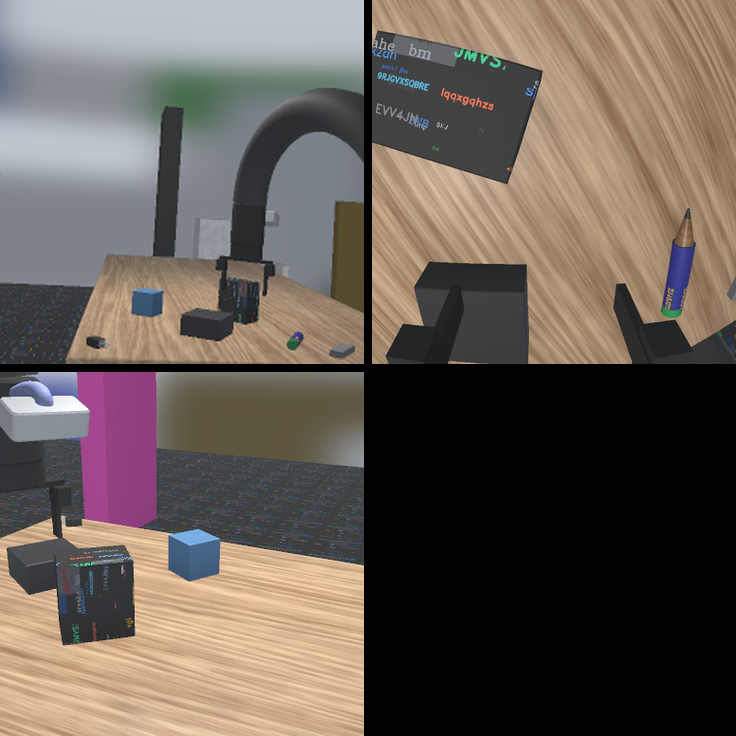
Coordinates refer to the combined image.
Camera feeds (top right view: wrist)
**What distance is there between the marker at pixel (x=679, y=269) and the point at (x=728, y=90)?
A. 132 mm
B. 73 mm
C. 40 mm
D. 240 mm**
A.

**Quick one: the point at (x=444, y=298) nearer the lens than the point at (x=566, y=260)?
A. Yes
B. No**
A.

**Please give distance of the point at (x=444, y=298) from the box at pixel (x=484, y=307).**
27 mm.

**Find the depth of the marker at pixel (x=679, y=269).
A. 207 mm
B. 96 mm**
A.

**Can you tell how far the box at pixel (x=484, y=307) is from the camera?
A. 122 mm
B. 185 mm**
B.

